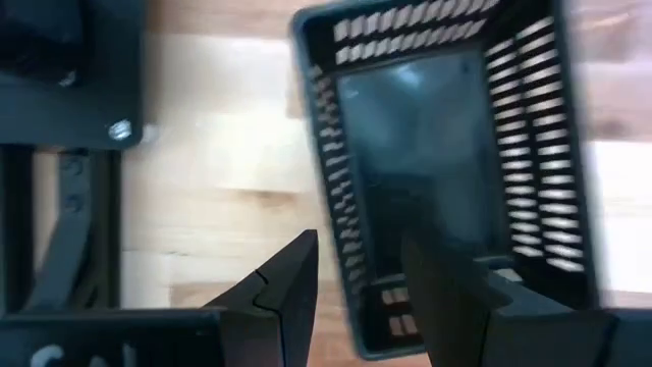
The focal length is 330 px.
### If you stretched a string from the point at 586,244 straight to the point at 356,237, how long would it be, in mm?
About 106mm apart.

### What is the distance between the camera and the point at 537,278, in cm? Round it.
About 18cm from the camera.

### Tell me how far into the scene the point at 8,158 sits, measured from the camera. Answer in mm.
Somewhere near 190mm.

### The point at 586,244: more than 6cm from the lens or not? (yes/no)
yes

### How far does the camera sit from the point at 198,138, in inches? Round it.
About 8in.

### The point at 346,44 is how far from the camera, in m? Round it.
Estimated at 0.16m.

